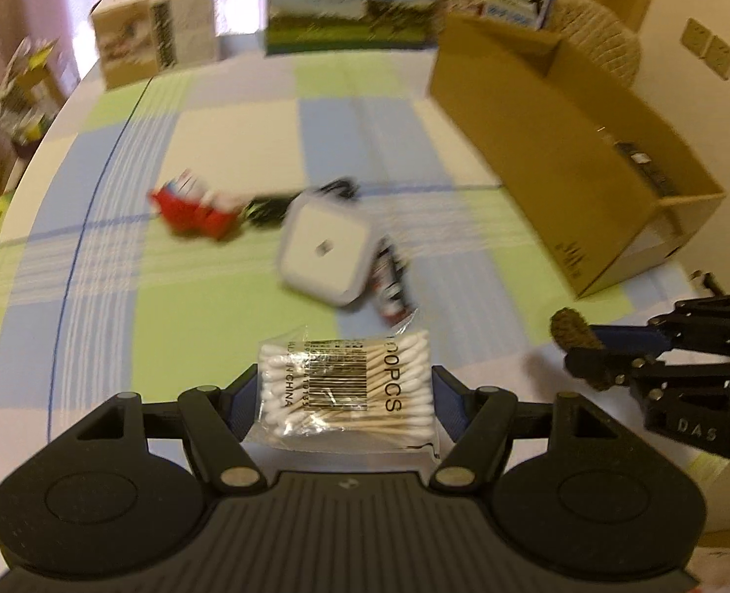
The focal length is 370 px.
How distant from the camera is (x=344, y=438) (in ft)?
0.424

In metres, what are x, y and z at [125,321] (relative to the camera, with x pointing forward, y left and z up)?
(0.227, 0.174, -0.020)

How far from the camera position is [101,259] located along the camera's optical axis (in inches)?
9.81

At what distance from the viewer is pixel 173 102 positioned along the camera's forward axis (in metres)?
0.368

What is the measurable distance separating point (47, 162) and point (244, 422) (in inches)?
16.98

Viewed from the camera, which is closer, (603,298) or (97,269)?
(97,269)

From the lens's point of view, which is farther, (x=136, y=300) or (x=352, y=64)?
(x=352, y=64)

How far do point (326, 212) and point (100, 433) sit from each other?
0.194m

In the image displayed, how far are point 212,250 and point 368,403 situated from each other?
19.7 centimetres

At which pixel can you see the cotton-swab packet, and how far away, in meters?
(347, 388), 0.136 meters

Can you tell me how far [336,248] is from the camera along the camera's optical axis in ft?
0.781

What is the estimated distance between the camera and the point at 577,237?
0.904 feet

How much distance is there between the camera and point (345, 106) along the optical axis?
397mm

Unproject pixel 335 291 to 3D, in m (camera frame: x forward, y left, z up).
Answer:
(0.243, 0.019, 0.003)

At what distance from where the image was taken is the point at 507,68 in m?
0.285

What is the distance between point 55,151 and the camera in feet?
0.995

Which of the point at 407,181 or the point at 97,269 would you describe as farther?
the point at 407,181

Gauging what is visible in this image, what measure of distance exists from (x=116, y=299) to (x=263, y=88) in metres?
0.319
